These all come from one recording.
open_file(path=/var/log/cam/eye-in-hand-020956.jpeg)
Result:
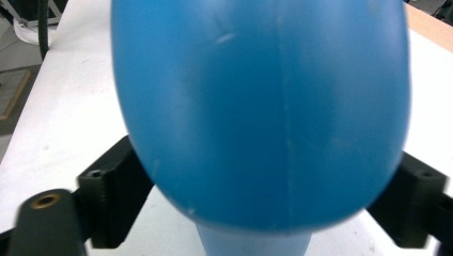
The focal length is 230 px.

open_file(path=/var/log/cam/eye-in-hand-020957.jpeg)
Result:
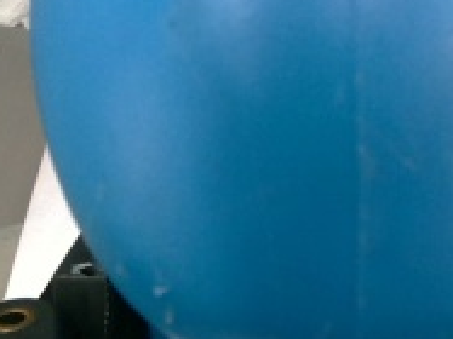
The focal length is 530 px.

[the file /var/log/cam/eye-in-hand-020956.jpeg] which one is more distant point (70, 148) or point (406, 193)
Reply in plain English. Point (70, 148) is further away.
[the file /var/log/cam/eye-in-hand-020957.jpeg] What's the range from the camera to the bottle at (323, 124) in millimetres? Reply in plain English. Looks like 46 millimetres.
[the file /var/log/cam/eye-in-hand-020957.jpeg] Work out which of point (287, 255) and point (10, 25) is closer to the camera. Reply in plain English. Point (287, 255), I think.
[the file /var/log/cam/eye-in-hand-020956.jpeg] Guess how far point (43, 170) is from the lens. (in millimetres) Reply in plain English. Depth: 210 millimetres.
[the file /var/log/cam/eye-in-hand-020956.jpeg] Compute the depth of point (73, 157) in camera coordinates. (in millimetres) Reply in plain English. About 217 millimetres from the camera.
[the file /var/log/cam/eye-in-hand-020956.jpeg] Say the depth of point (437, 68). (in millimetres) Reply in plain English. Estimated at 257 millimetres.
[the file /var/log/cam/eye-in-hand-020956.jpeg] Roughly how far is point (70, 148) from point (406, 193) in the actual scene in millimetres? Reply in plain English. My estimate is 256 millimetres.
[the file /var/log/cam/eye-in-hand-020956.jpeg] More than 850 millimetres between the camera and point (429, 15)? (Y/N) N.
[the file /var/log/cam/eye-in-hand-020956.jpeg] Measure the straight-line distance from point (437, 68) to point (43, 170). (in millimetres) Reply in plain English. About 420 millimetres apart.
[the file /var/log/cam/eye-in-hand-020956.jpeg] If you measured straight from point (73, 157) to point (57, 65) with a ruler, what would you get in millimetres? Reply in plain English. I get 177 millimetres.
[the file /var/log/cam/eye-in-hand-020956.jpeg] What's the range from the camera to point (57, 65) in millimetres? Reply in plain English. It's about 319 millimetres away.
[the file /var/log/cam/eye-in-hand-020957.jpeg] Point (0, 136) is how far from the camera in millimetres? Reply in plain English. Approximately 1331 millimetres.
